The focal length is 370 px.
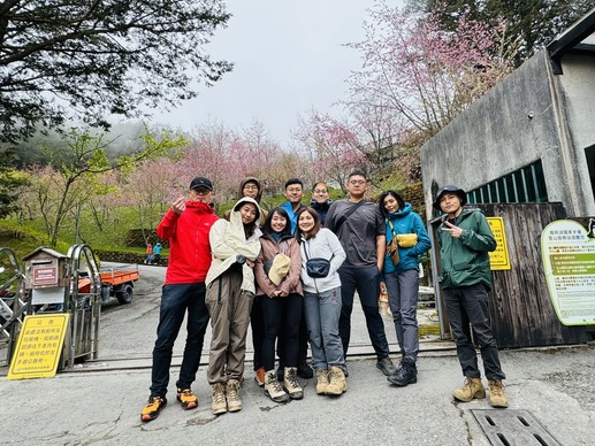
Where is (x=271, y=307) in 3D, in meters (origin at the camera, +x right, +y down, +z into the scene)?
(-0.24, 0.79, 3.53)

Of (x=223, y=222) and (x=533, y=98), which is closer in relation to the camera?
(x=223, y=222)

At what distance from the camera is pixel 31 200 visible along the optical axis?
25.2 meters

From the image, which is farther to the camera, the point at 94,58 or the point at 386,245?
the point at 94,58

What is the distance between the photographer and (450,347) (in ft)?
15.7

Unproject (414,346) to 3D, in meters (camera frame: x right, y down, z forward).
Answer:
(1.15, 1.20, 3.59)

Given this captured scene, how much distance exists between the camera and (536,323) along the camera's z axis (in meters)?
4.57

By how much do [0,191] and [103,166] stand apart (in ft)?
18.5

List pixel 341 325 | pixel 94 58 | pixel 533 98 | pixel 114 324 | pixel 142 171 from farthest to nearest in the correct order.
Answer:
pixel 142 171 > pixel 94 58 > pixel 114 324 > pixel 533 98 > pixel 341 325

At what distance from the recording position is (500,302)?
15.1ft

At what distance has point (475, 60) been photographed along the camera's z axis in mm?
13136

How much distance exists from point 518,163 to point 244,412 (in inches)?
232

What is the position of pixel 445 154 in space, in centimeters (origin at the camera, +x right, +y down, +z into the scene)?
(363, -167, 888)

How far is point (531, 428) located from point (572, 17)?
24871 mm

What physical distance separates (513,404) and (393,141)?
16.2 meters

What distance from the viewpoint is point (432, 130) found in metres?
13.2

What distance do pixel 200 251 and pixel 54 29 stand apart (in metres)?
11.4

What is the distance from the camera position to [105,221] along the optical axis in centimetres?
3237

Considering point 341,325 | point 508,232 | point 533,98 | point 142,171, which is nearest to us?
point 341,325

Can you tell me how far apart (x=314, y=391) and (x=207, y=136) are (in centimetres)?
2832

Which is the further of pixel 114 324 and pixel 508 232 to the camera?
pixel 114 324

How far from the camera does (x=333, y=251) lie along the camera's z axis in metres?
3.69

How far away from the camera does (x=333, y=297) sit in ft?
11.7
